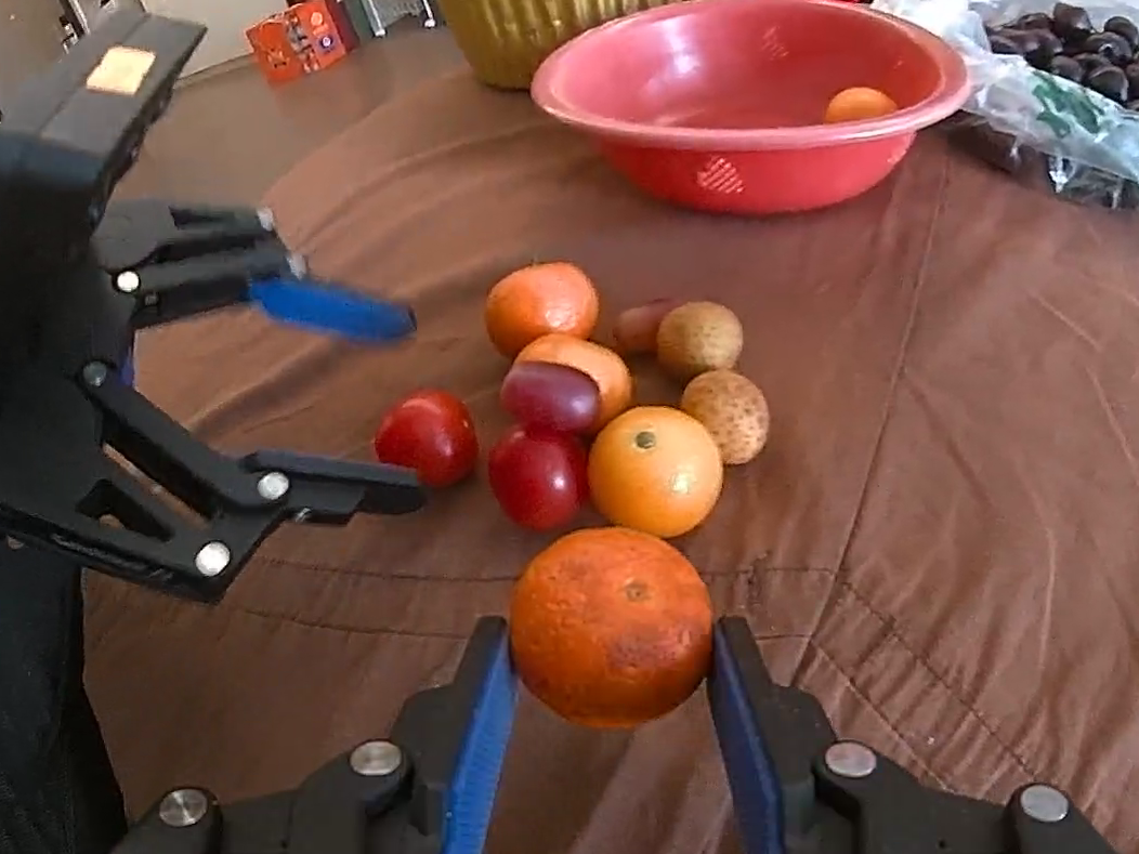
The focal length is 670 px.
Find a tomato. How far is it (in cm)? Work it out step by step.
Position in the image: (538, 471)
Edges: (537, 430), (537, 529)
Size in pixels = 529 - 430 = 99 px
True size ≈ 2.7 cm
Depth = focal length * true size / size in pixels = 670 * 2.7 / 99 = 18.3 cm
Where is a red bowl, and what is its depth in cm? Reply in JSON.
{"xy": [706, 100], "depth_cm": 32.1}
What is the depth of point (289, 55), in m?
2.218
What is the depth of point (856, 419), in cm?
19.3
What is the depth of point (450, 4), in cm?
35.2
